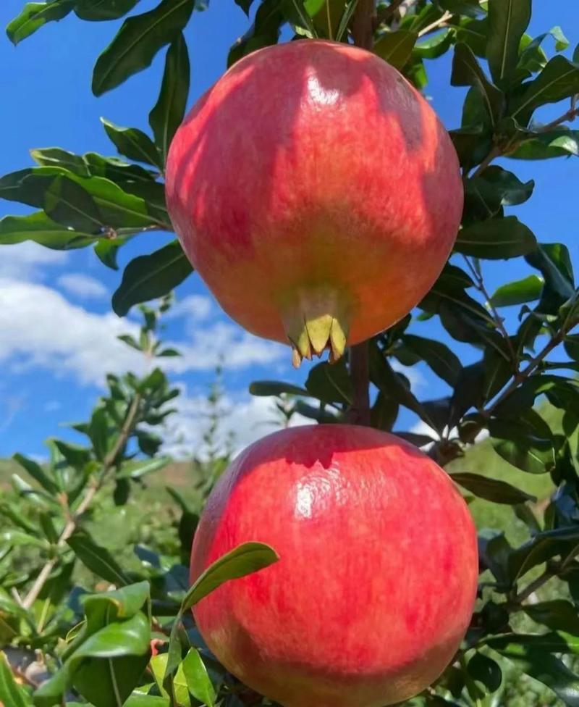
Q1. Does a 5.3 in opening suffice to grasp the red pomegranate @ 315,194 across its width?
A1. Yes.

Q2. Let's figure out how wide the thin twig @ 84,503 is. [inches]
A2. roughly 0.2 in

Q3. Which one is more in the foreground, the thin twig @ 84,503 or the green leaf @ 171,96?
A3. The green leaf is nearer the lens.

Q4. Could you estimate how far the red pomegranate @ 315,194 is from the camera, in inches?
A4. About 13.4 in.

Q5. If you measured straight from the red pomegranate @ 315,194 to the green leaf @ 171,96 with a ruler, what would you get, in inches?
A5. Approximately 5.5 in.

